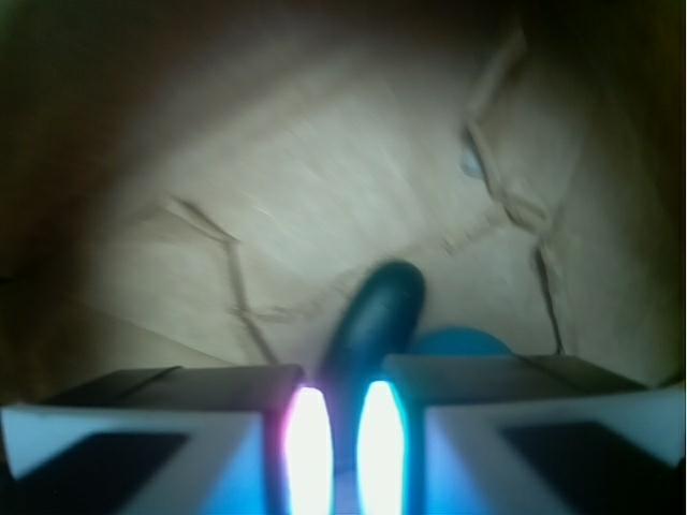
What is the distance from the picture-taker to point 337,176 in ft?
0.448

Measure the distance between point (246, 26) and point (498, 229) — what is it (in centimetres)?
11.4

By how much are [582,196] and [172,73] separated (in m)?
0.153

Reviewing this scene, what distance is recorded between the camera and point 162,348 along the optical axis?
0.146 metres

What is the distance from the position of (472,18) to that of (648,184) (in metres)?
0.088

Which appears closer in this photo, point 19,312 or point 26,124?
point 26,124

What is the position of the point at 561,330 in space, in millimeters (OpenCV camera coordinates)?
(86, 25, 125)

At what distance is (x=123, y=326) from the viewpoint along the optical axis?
147 mm

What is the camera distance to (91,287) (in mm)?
146

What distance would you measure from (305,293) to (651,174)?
0.447 ft

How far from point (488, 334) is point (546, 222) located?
46 mm

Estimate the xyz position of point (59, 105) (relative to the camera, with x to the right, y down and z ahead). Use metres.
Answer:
(-0.089, -0.052, 0.109)

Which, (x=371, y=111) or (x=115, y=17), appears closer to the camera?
(x=115, y=17)

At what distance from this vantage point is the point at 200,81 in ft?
0.410

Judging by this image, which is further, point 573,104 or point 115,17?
point 573,104

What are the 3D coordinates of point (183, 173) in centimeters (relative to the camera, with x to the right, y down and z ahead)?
(-5.7, -3.6, 14.0)

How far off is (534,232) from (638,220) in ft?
0.126

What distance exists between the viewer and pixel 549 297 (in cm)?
12.6

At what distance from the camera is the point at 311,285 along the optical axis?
140 mm

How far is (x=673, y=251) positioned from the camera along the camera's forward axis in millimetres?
117

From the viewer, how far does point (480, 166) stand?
12.8cm
